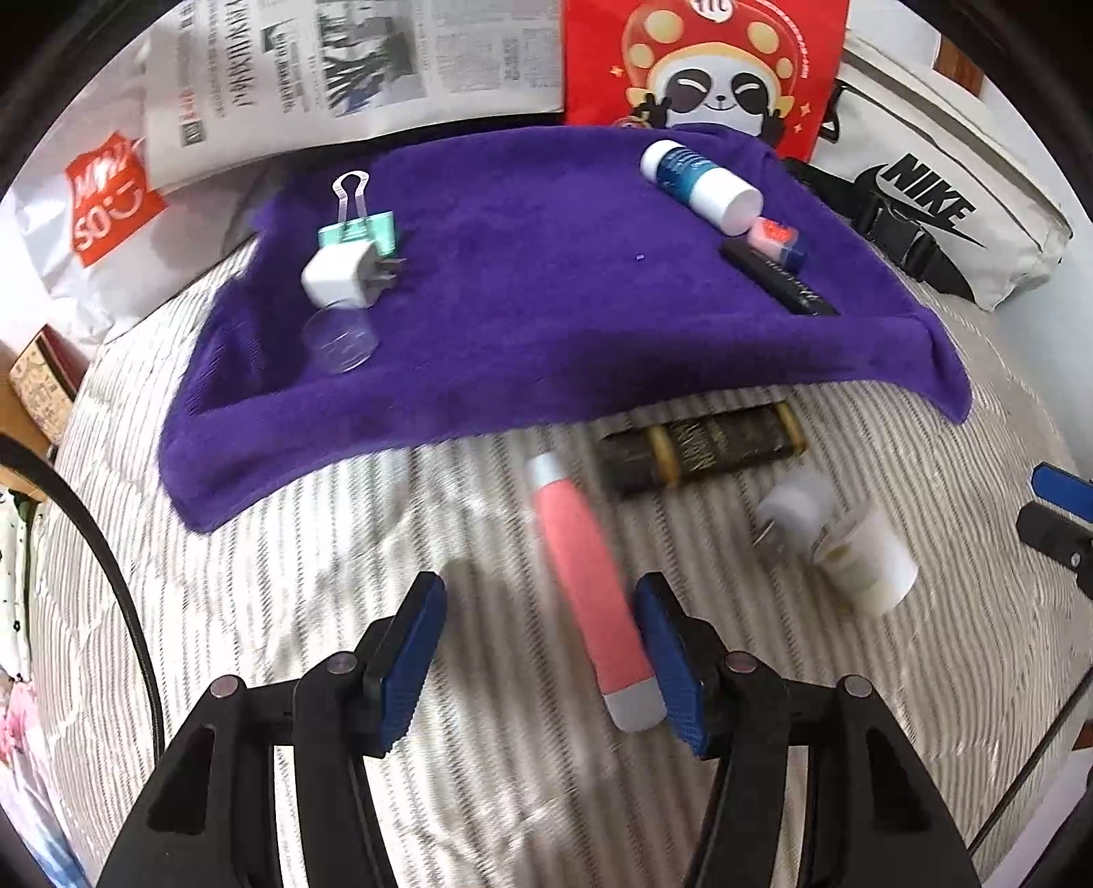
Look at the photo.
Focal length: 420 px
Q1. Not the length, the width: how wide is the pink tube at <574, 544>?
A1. 1.5 cm.

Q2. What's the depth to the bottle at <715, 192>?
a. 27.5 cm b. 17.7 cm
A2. b.

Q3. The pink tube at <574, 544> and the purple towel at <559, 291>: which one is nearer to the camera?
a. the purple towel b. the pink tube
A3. b.

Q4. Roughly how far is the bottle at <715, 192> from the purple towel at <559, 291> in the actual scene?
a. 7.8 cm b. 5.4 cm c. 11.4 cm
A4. c.

